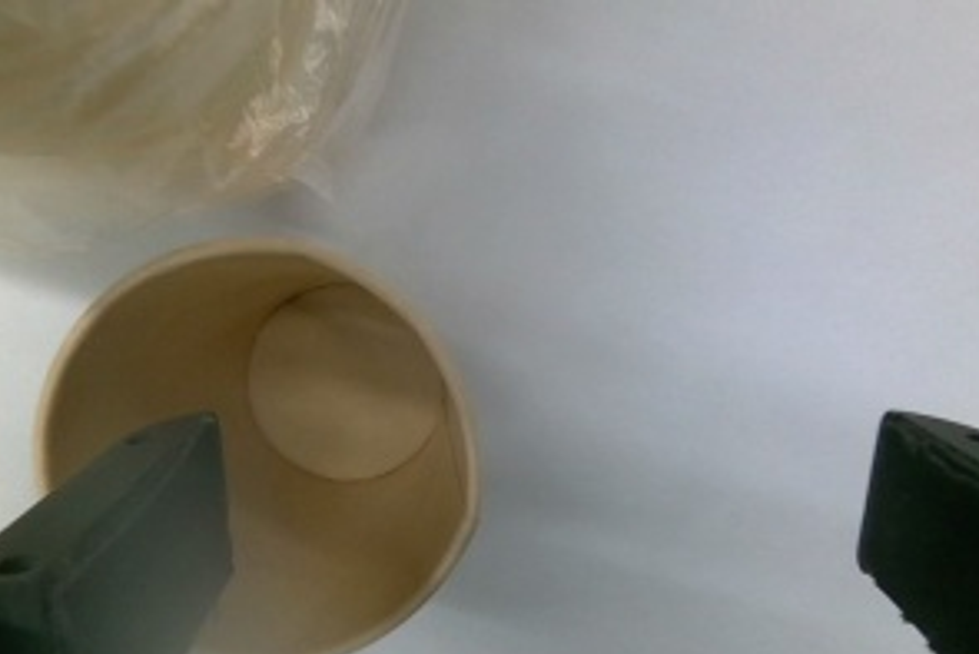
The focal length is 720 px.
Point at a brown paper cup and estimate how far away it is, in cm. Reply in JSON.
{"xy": [250, 333], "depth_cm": 18.8}
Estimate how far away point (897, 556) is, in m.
0.090
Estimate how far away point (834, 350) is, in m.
0.194
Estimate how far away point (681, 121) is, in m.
0.184
